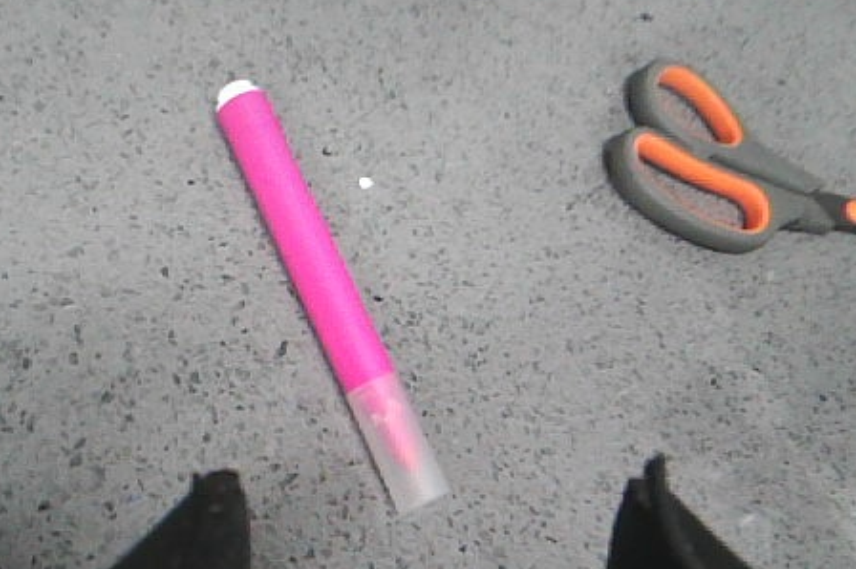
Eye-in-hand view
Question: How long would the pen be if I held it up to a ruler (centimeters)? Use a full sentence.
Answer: A ruler laid along the pen would read about 13.2 cm.

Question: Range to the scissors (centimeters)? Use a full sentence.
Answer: The distance from the camera to the scissors is 36.5 cm.

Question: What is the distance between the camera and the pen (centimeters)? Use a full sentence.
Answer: From the viewpoint of this photo, the pen is 25.1 cm away.

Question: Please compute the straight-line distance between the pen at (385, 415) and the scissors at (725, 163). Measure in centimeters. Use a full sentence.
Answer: In the real scene, the pen at (385, 415) and the scissors at (725, 163) are separated by 18.8 cm, point to point.

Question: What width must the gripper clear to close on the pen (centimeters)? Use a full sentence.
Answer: The pen is approximately 1.5 cm in width.

